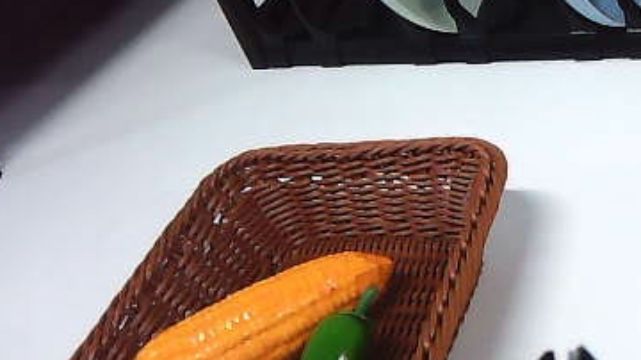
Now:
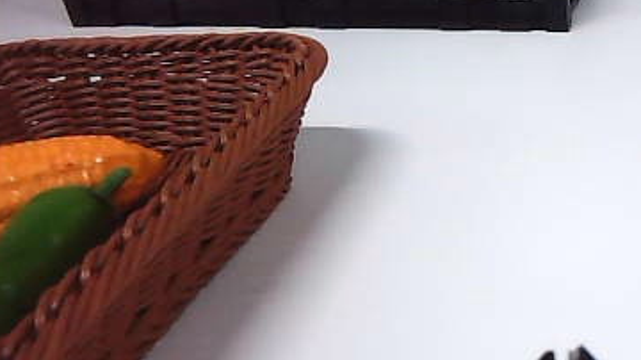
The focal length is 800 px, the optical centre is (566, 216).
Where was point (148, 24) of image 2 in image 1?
[318, 64]
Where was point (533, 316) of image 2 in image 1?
out of view
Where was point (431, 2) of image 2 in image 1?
[564, 36]
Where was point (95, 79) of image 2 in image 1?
[316, 178]
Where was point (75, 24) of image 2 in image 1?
[253, 66]
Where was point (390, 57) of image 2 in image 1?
[535, 97]
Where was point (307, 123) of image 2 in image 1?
hidden
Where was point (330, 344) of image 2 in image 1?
out of view
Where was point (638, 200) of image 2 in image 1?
out of view
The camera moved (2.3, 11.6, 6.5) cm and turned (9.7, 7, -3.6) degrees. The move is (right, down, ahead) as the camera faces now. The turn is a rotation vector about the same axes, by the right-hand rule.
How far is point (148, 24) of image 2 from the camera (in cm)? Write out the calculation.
In image 1: (318, 64)
Lens distortion: small
With the camera's turn undone = (318, 64) rotated by (-9.7, -7, 3.6) degrees = (218, 179)
Shift in y = 179 - 24 = 155 px
Pixels from centre = 179 - 216 = -37 px
Depth = (focal length × move down - pixels from centre × move ahead) / shift = (800 × 11.6 - (-37) × 6.5) / 155 = (9280 - (-240.5)) / 155 = 9520.5 / 155 = 61.4 cm
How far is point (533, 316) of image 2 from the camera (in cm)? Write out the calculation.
In image 1: out of view, so can't triangulate
Estimated depth ≈ 30.7 cm
